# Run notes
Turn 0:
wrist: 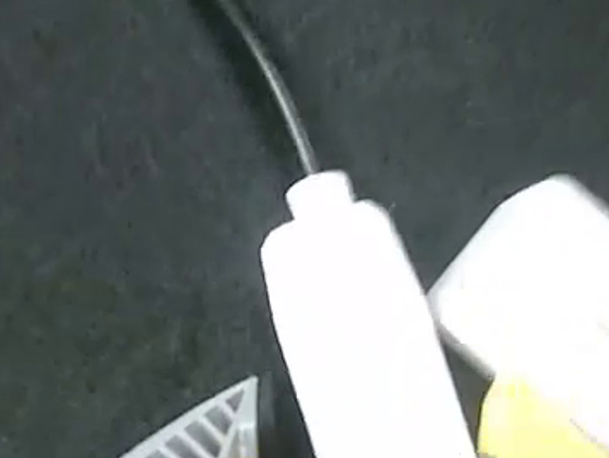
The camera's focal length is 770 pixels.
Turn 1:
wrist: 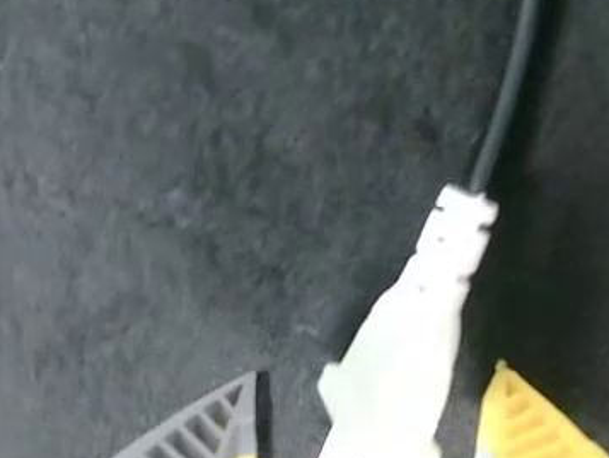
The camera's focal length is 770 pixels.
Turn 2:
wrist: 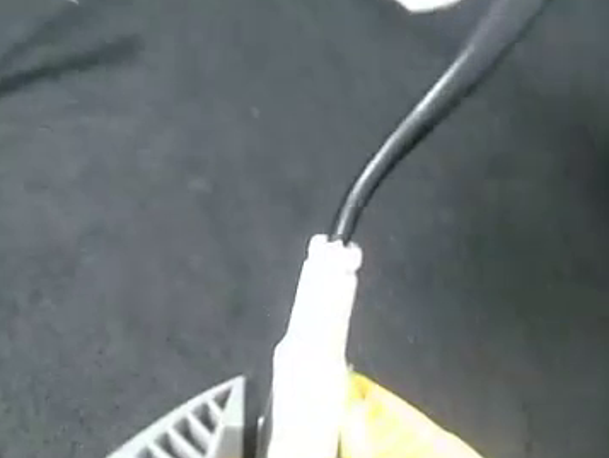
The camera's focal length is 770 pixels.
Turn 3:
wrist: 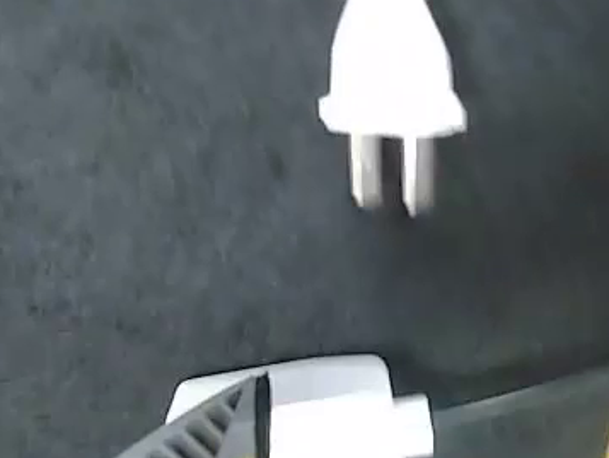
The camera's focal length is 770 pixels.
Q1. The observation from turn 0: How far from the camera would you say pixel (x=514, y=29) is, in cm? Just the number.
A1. 12.9

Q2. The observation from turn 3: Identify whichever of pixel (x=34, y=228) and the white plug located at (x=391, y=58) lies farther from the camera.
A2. pixel (x=34, y=228)

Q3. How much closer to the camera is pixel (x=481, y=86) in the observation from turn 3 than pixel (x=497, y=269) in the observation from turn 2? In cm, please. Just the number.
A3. 6.6

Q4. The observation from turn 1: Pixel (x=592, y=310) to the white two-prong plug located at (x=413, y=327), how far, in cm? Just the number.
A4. 2.8

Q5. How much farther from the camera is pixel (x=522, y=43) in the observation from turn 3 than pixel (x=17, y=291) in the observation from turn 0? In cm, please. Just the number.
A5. 2.2

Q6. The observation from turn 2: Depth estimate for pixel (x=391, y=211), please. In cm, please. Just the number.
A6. 21.8

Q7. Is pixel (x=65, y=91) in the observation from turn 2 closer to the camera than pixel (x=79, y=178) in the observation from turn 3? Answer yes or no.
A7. No.

